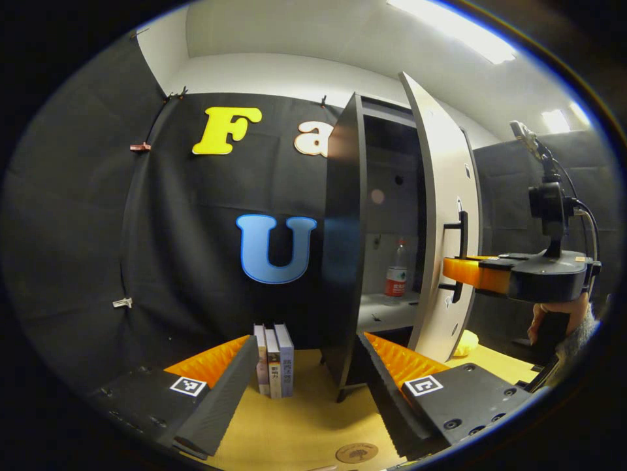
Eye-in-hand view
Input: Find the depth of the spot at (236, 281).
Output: ~77.6 centimeters
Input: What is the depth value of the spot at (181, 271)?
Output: ~70.8 centimeters
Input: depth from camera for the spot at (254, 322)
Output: ~78.6 centimeters
